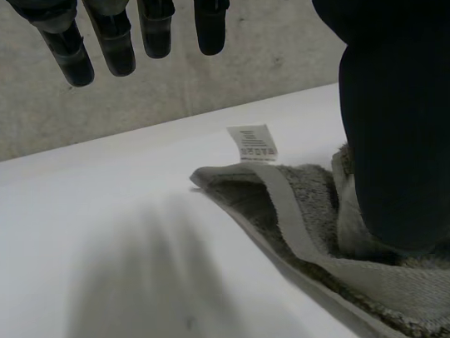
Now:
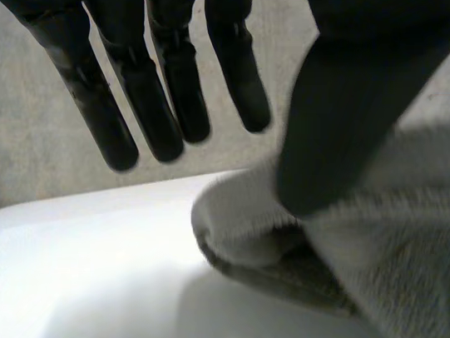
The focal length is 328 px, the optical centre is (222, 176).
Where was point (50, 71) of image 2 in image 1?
out of view
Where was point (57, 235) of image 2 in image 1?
out of view
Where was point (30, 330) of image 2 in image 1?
out of view
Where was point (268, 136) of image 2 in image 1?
[178, 87]
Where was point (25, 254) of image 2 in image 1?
out of view
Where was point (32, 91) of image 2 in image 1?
out of view
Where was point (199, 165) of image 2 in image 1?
[104, 126]
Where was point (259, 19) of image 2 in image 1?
out of view
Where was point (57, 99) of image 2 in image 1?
out of view
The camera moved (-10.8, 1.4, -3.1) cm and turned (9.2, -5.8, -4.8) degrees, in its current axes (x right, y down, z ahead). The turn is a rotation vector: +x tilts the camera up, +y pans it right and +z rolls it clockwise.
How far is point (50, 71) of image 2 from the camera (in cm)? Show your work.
Match in image 1: out of view, so can't triangulate
Depth ≈ 58.0 cm
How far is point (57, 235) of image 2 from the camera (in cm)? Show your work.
Match in image 1: out of view, so can't triangulate
Depth ≈ 43.5 cm
